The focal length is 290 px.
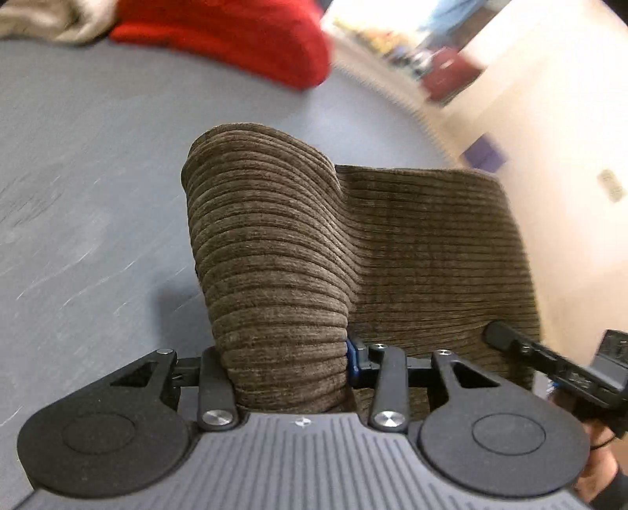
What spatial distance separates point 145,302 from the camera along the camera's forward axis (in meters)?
0.219

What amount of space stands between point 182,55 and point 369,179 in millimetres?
595

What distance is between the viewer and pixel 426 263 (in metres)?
0.164

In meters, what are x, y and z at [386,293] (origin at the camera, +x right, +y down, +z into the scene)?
(0.044, 0.018, 0.158)

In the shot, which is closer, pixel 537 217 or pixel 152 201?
pixel 152 201

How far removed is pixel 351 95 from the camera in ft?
2.859

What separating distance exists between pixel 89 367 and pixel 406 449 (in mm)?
221

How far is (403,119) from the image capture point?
1.091m

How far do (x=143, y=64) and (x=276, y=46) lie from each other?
28.5cm

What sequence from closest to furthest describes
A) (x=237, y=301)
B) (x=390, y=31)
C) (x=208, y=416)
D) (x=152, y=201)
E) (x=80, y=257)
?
(x=208, y=416) < (x=237, y=301) < (x=80, y=257) < (x=152, y=201) < (x=390, y=31)

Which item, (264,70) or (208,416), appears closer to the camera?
(208,416)

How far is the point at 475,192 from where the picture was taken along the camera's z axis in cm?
16.8

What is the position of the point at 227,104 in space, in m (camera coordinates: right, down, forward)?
(-0.141, -0.279, 0.451)

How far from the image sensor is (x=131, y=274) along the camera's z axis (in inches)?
8.79

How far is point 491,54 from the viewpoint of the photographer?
101.2cm

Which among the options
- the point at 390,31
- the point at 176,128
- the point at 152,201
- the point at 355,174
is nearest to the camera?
the point at 355,174

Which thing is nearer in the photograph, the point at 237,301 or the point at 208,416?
the point at 208,416

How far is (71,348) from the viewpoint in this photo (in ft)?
0.529

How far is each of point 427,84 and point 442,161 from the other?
56.3cm

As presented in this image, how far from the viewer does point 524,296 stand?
0.156 meters

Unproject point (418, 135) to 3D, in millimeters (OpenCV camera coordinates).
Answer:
(459, -519, 1063)

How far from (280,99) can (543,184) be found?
1.286 meters

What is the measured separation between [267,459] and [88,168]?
1.095 feet
